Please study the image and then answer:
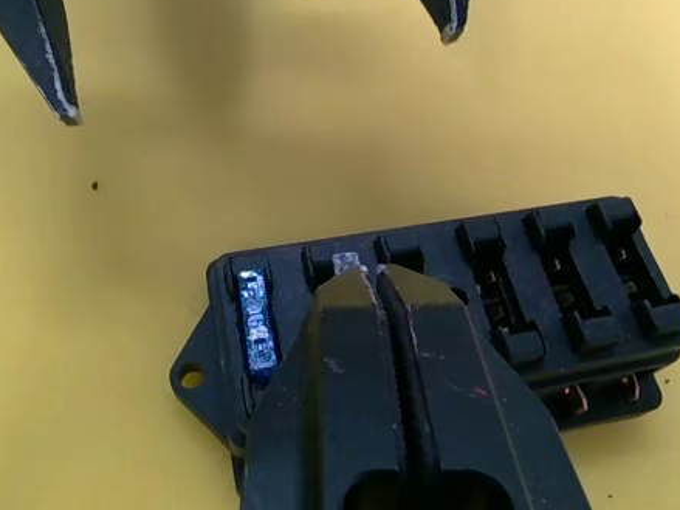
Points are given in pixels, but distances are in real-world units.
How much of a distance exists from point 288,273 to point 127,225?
0.04 meters

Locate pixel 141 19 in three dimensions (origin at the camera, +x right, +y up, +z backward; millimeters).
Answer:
(-57, 68, -171)

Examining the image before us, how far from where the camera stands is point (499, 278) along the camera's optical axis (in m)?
0.13

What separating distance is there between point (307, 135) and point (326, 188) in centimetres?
1.7

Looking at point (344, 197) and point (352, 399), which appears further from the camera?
point (344, 197)

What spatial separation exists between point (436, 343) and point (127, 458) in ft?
0.26

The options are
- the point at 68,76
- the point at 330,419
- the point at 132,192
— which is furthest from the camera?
the point at 132,192

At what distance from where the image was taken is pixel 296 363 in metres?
0.07

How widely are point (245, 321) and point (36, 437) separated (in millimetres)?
48

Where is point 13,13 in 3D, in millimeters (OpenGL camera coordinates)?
(-58, 43, -103)

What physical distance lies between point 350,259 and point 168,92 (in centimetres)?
7.2

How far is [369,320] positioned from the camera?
0.07m

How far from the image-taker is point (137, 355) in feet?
0.42

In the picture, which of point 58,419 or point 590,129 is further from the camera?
point 590,129

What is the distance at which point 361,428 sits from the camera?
6.1 cm

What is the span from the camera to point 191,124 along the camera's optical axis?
15.8cm

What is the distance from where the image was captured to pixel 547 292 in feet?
0.43

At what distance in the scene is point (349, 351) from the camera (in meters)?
0.07

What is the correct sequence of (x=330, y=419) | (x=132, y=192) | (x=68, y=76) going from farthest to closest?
(x=132, y=192), (x=68, y=76), (x=330, y=419)

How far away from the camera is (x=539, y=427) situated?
0.216ft

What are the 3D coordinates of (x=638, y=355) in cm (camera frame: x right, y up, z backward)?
(6.1, -2.1, -12.7)

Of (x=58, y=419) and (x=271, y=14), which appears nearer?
(x=58, y=419)
